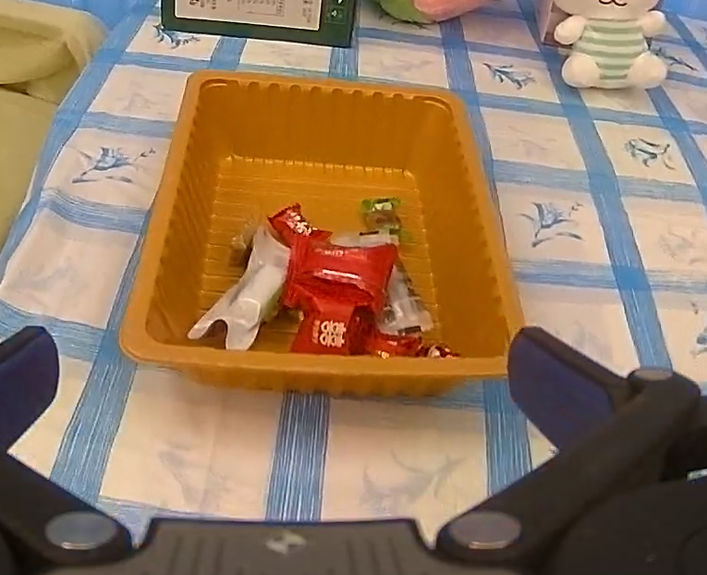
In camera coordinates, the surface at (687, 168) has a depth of 0.60 meters.
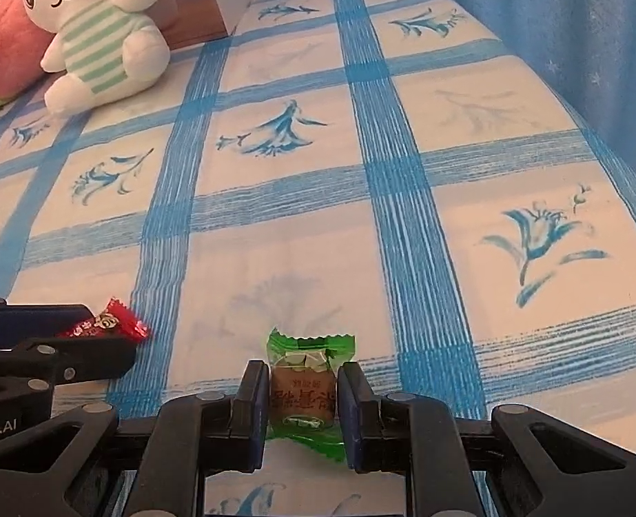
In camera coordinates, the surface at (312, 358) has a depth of 0.15 meters.
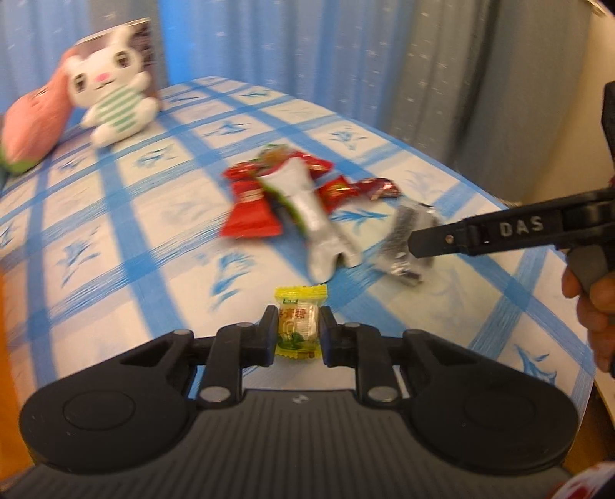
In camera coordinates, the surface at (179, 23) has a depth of 0.51 meters.
